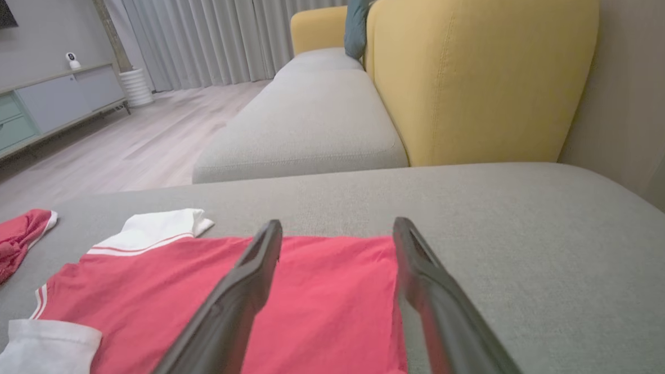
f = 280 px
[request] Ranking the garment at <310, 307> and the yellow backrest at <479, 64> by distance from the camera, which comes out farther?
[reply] the yellow backrest
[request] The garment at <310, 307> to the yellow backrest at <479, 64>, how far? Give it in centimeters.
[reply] 50cm
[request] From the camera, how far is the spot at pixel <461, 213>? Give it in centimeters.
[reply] 36cm
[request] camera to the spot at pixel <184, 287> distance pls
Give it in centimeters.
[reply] 29cm
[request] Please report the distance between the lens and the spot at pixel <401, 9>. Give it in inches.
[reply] 32in
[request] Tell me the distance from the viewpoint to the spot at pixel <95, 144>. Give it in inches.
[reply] 83in
